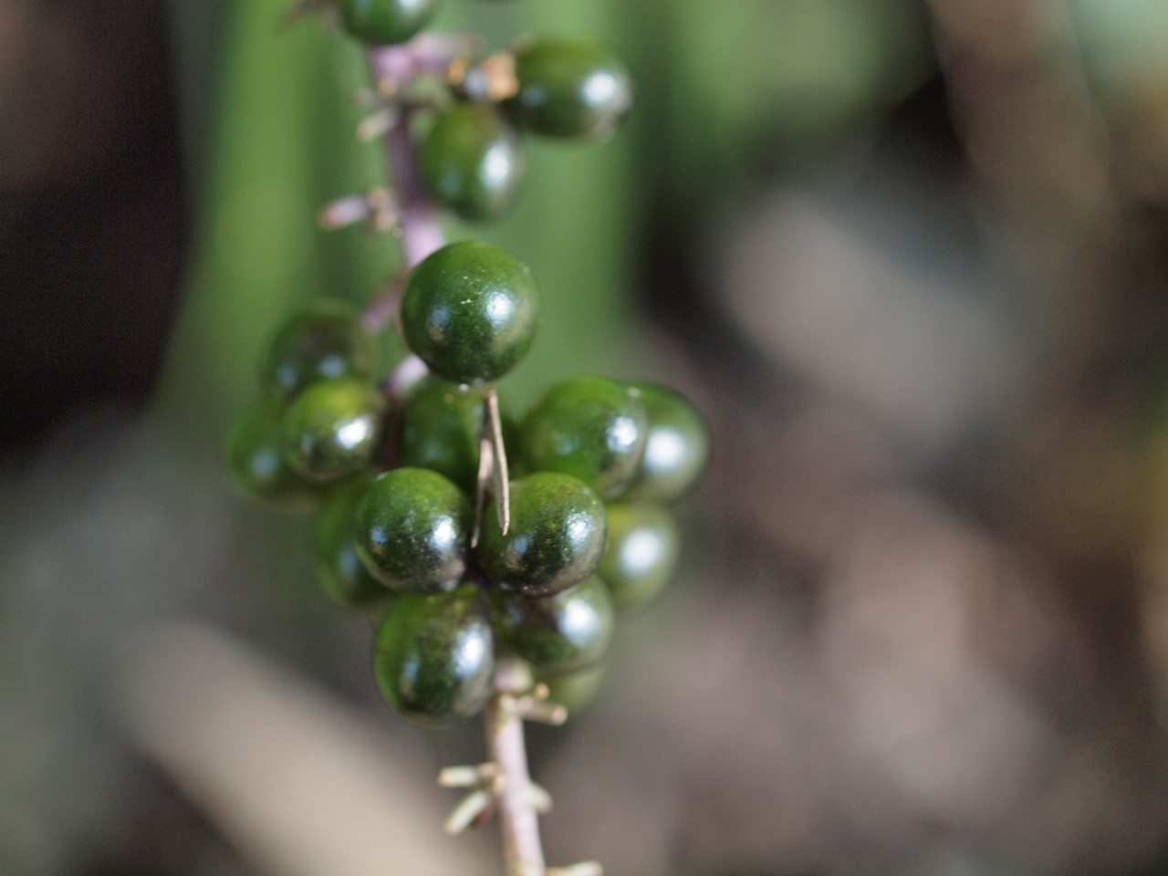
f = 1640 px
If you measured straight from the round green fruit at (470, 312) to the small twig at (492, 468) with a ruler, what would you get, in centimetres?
About 1.1 cm apart.
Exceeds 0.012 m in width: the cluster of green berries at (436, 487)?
Yes
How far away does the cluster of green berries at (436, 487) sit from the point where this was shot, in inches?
It's about 4.1 in away.
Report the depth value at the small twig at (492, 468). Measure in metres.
0.105 m, roughly.
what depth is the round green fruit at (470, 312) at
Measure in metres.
It's roughly 0.100 m from the lens.
